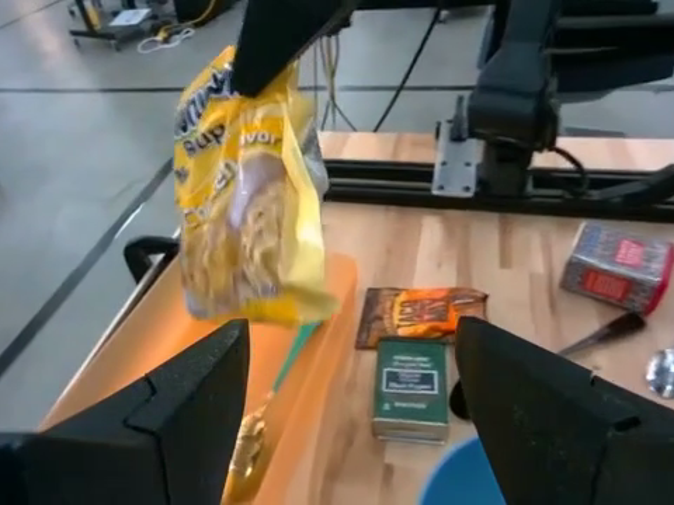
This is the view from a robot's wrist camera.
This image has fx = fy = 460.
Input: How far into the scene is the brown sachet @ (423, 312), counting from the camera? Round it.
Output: 44 centimetres.
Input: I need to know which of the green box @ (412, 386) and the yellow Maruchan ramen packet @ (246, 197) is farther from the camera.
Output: The green box.
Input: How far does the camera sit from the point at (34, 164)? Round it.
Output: 249 centimetres.
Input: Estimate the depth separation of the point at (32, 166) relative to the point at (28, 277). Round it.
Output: 68 centimetres.
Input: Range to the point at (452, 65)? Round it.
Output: 315 centimetres.
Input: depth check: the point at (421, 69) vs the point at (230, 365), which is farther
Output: The point at (421, 69).
